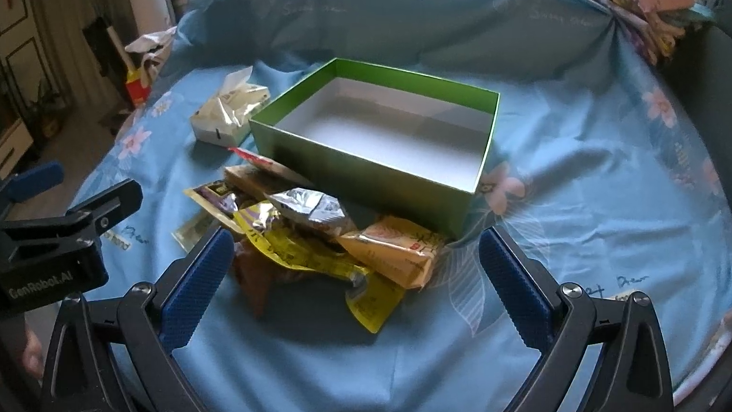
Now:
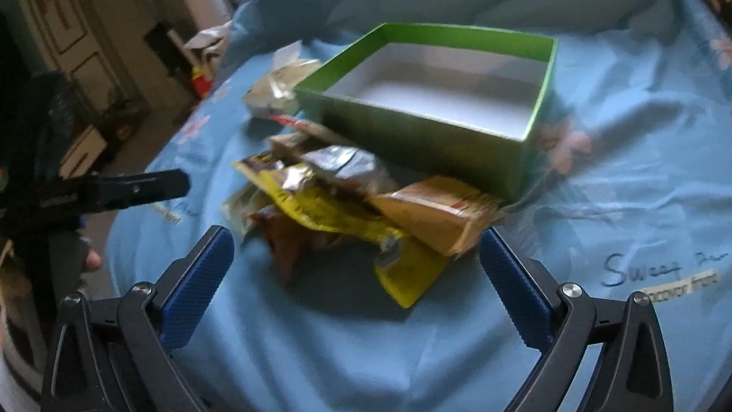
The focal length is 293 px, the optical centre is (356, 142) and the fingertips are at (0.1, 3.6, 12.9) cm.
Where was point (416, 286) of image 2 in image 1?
[379, 314]
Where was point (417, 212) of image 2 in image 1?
[380, 252]
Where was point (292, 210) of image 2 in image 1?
[265, 250]
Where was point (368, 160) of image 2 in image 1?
[336, 205]
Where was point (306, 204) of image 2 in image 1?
[277, 244]
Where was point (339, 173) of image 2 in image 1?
[311, 217]
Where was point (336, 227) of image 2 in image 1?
[308, 266]
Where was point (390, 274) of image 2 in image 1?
[359, 305]
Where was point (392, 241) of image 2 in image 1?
[359, 277]
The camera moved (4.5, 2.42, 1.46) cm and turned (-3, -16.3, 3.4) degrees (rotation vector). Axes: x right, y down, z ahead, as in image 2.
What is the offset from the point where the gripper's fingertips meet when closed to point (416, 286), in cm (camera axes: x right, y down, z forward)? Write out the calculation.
In image 1: (379, 314)
Lens distortion: large, but it mostly cancels out here
Without the rotation = (379, 314) rotated by (3, 16.3, -3.4) degrees = (476, 301)
Parallax in x = 476 - 416 = 60 px
Pixels from centre = 476 - 356 = 120 px
Depth = (focal length · move right - pixels from centre · move ahead) / parallax = (293 · 4.5 - 120 · 1.46) / 60 = (1318.5 - 175.2) / 60 = 1143.3 / 60 = 19.1 cm
Right of the camera ≈ 4.3 cm
Down from the camera ≈ 10.4 cm
Offset = (right, down, depth) - fingertips = (4.3, 10.4, 19.1) - (0.1, 3.6, 12.9) = (4.2, 6.8, 6.2) cm
Between the fingers? no
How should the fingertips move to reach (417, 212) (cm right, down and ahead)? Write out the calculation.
In image 1: (380, 252)
Lens distortion: small
Without the rotation = (380, 252) rotated by (3, 16.3, -3.4) degrees = (474, 237)
Parallax in x = 474 - 417 = 57 px
Pixels from centre = 474 - 356 = 118 px
Depth = (focal length · move right - pixels from centre · move ahead) / parallax = (293 · 4.5 - 118 · 1.46) / 57 = (1318.5 - 172.28) / 57 = 1146.22 / 57 = 20.1 cm
Right of the camera ≈ 4.3 cm
Down from the camera ≈ 5.0 cm
Offset = (right, down, depth) - fingertips = (4.3, 5.0, 20.1) - (0.1, 3.6, 12.9) = (4.2, 1.4, 7.2) cm
Between the fingers? no
